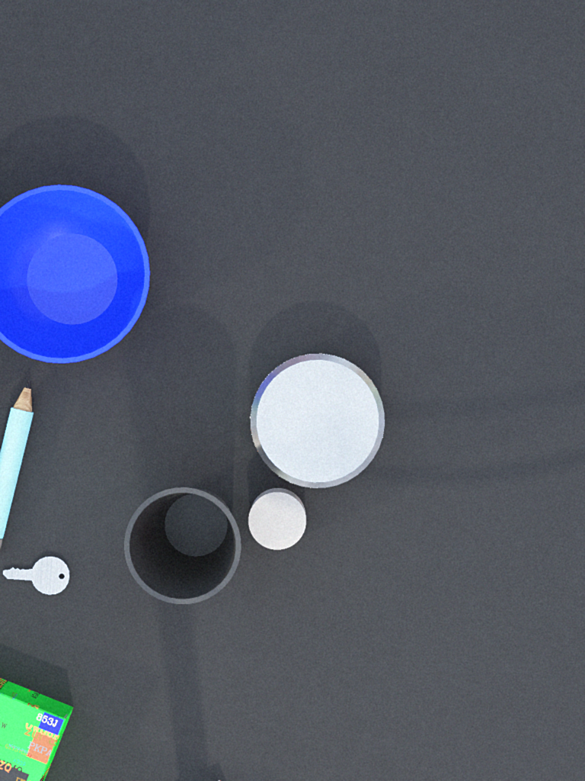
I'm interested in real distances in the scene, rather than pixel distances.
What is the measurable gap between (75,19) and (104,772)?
49.6 cm

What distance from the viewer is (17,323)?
0.76 m

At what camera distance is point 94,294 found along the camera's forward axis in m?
0.77

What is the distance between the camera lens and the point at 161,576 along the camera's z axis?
70.6 centimetres

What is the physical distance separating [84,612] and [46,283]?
0.714ft

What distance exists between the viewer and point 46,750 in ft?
2.46

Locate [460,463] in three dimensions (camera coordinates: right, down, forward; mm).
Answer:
(111, 48, 775)

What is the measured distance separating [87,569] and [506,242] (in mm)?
350

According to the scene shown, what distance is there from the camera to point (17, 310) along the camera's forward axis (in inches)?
29.95

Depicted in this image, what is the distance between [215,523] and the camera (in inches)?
30.39

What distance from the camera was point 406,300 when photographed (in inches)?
30.47

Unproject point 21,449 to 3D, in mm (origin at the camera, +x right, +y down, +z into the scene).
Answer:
(-176, 38, 764)

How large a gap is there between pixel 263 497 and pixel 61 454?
0.14m

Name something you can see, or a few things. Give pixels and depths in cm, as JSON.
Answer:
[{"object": "cup", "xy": [183, 545], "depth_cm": 77.2}, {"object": "key", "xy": [43, 574], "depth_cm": 77.3}]

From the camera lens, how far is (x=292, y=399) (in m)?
0.74
